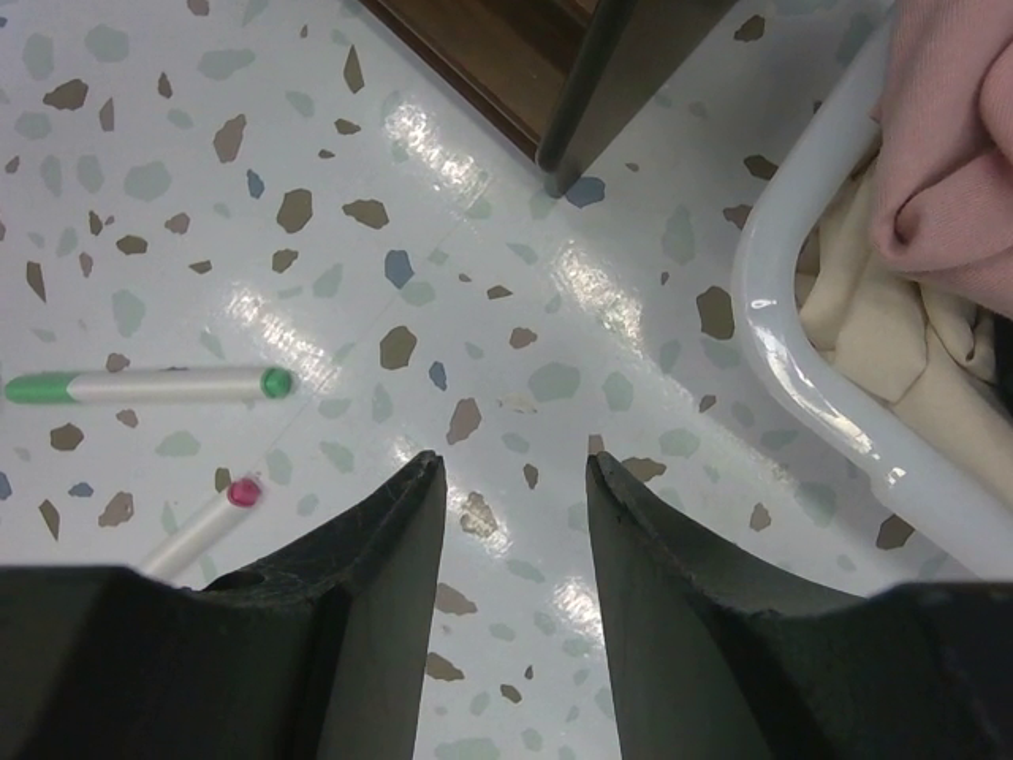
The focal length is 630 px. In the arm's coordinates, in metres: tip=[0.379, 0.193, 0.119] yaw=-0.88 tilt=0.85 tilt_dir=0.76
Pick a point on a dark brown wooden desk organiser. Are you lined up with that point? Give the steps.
Dark brown wooden desk organiser: pixel (515, 67)
Where the gripper would land if lowered vertically: (535, 424)
Gap right in the image ≈ -0.004 m
Gap up in the image ≈ 0.122 m
Image right, in the arm's axes = (cos(yaw), sin(yaw)) = (cos(-0.88), sin(-0.88)) = (0.637, -0.771)
Image up, in the arm's axes = (-sin(yaw), cos(yaw)) = (0.771, 0.637)
Move = gap right × image right + gap up × image up = -0.004 × (0.637, -0.771) + 0.122 × (0.771, 0.637) = (0.092, 0.081) m
Goal = tip + move = (0.379, 0.193) + (0.092, 0.081) = (0.471, 0.274) m
Distance to move = √(0.092² + 0.081²) = 0.123 m
Lined up (within 0.02 m)? 0.123 ≥ 0.02, so no
